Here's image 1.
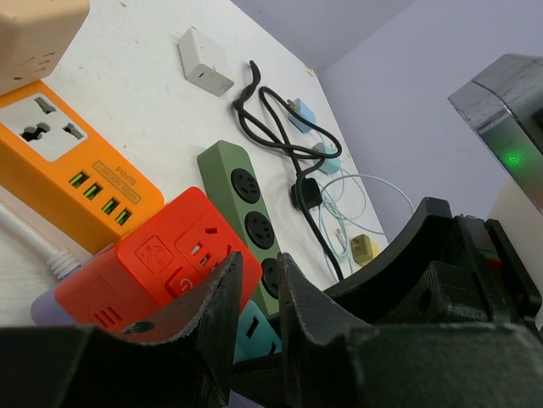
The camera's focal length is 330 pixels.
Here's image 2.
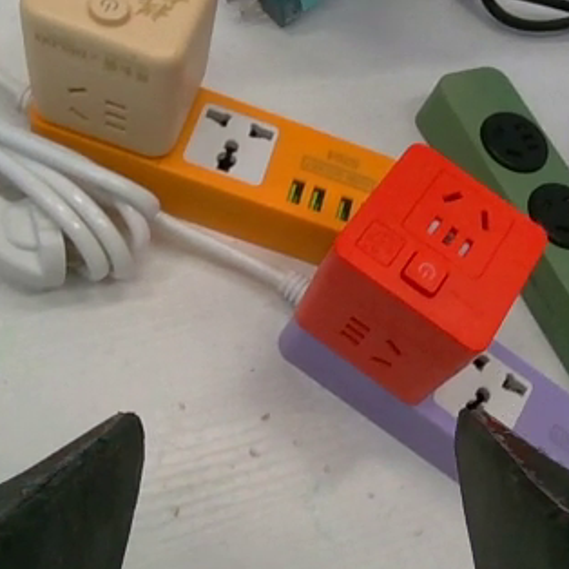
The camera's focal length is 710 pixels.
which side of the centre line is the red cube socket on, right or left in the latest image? Right
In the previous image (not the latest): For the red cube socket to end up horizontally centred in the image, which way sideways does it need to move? Right
